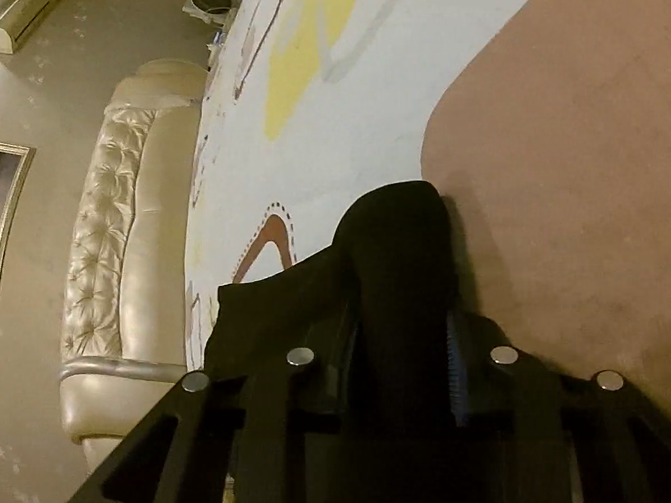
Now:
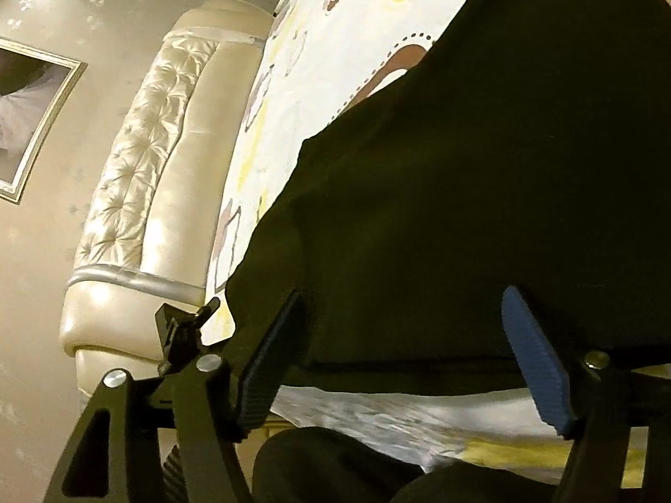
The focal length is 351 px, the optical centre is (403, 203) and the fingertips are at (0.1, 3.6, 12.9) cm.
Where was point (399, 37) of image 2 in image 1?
[270, 197]
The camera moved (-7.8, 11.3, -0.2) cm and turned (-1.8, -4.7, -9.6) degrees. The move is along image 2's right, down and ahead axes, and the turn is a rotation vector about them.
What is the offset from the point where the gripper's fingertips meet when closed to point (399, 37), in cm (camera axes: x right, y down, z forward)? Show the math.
Same point in image 1: (270, 197)
Lens distortion: too large to triangulate
Estimated depth ~ 28.0 cm
Right of the camera ~ -0.4 cm
Down from the camera ~ -14.3 cm
Offset = (right, down, depth) - fingertips = (-0.4, -14.3, 28.0) - (0.1, 3.6, 12.9) = (-0.5, -17.9, 15.1) cm
Between the fingers? no
